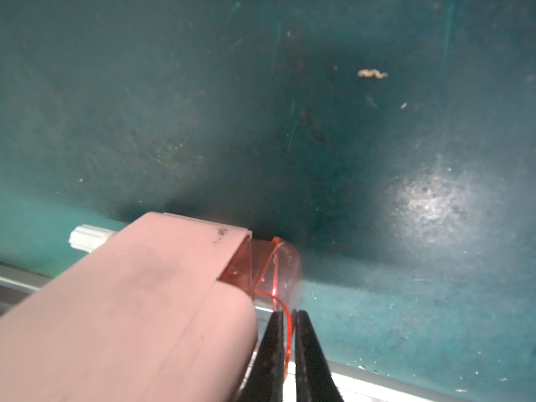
**Question:** Work out how the tool tip must move in its own frame to touch the red tray at 269,265.
**Answer:** 0.5 cm to the left, 2.0 cm up, 1.4 cm forward

